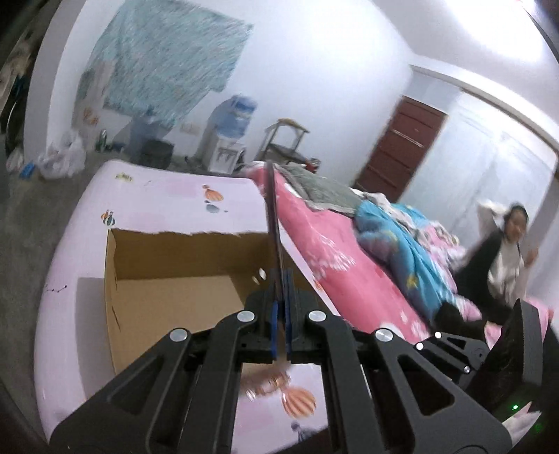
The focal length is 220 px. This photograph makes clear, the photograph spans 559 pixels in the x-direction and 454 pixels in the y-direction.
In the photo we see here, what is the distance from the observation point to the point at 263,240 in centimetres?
41.2

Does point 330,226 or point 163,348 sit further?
point 330,226

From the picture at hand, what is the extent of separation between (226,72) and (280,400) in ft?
6.938

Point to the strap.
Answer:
[272,217]

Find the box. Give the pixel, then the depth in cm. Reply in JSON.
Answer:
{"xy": [167, 290], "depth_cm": 32.1}

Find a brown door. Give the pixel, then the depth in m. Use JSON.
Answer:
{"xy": [401, 147], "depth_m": 2.541}

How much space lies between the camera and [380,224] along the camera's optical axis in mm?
748

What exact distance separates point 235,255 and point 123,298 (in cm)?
22.6

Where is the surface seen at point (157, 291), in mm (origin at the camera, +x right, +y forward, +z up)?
(-209, 308, -118)

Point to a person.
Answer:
(506, 251)

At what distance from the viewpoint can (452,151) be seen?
194.6 cm

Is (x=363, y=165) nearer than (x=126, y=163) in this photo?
No

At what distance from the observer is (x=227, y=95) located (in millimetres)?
1687

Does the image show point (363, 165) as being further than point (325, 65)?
Yes

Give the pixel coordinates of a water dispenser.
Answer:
(230, 129)

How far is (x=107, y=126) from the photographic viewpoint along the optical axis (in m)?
1.276

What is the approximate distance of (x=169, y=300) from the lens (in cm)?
30.9

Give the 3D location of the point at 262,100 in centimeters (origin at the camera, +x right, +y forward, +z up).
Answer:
(-17.6, 185.3, 119.5)

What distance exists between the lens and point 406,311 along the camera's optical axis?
52.9cm

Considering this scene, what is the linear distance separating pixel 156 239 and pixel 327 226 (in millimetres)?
592

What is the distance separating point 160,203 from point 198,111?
1580 mm

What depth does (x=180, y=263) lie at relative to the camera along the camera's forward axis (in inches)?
13.28
